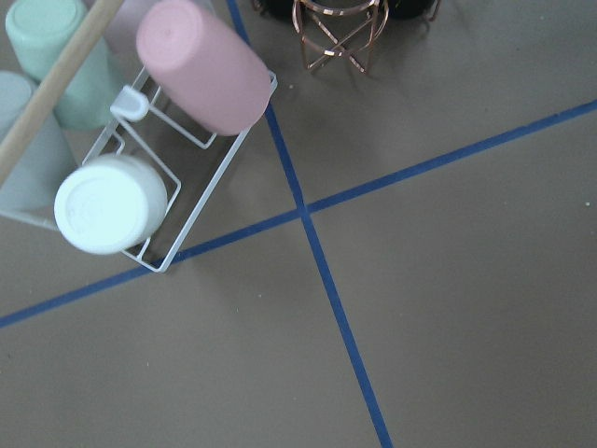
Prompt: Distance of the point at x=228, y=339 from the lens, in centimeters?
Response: 41.6

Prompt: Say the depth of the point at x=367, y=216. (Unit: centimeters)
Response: 42.3

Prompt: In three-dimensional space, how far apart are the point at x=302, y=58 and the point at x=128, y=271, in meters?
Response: 0.280

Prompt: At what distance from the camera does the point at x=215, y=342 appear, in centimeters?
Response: 41.6

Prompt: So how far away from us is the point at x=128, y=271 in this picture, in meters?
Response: 0.433

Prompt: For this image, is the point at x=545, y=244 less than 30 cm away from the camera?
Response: no

